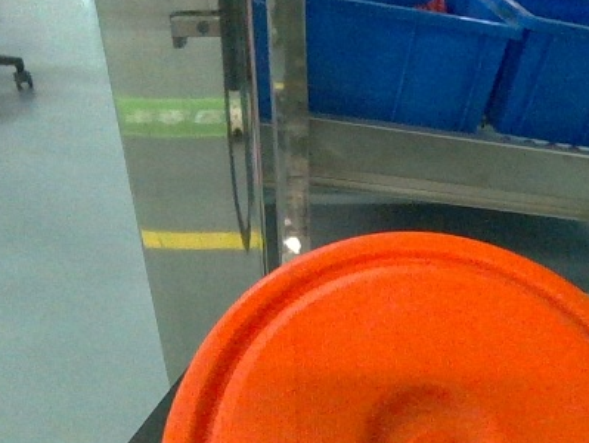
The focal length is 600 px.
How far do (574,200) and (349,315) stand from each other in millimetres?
889

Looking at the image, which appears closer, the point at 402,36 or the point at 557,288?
the point at 557,288

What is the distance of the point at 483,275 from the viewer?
6.9cm

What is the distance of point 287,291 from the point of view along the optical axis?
0.242 ft

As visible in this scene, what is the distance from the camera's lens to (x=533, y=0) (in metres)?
1.07

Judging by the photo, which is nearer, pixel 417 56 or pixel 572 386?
pixel 572 386

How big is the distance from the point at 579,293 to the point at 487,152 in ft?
2.60

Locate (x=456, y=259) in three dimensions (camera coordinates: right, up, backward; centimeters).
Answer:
(1.9, -0.5, -7.0)

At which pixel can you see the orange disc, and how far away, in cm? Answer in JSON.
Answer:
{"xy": [439, 415], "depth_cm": 7.0}

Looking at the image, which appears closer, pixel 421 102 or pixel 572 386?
pixel 572 386

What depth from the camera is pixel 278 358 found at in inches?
2.87

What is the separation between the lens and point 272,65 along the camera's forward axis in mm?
665

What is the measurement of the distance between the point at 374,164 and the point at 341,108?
9.3cm

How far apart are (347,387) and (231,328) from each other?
0.052ft

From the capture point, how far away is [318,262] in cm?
7.4

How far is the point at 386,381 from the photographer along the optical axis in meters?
0.07

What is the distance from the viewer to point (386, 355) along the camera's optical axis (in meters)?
0.07

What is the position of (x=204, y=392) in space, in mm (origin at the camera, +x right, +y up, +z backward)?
(-11, -21, -73)
